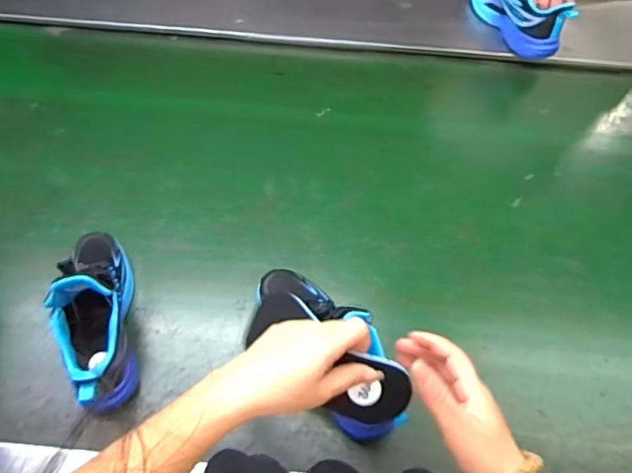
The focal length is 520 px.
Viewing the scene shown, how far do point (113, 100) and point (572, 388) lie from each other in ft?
2.91

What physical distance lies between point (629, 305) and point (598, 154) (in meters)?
0.30

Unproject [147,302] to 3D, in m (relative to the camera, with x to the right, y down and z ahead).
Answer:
(-0.241, 0.095, 0.727)

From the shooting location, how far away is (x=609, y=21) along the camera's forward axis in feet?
3.93

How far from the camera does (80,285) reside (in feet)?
1.95

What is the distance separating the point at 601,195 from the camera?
917 millimetres

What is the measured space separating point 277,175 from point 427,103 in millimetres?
311

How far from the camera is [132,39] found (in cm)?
100.7

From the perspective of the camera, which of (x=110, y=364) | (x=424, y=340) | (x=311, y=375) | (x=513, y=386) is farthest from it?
(x=513, y=386)

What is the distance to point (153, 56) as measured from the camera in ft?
3.25

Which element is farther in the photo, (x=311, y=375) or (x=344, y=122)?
(x=344, y=122)

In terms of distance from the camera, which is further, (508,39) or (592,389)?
(508,39)

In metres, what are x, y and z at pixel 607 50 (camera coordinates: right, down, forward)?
(0.661, -0.427, 1.225)

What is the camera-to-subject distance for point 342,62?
3.214 ft

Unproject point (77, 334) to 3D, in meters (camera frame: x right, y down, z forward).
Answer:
(-0.303, 0.124, 0.642)

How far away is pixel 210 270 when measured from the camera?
76.3 cm

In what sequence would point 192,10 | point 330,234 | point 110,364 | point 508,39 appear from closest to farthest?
point 110,364 → point 330,234 → point 508,39 → point 192,10

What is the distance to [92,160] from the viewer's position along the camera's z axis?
33.00 inches

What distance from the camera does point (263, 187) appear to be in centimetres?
84.5

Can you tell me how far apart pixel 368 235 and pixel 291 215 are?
126 millimetres

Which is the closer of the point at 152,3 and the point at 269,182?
the point at 269,182

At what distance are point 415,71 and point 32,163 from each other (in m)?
0.69

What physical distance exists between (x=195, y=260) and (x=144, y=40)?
0.52 metres
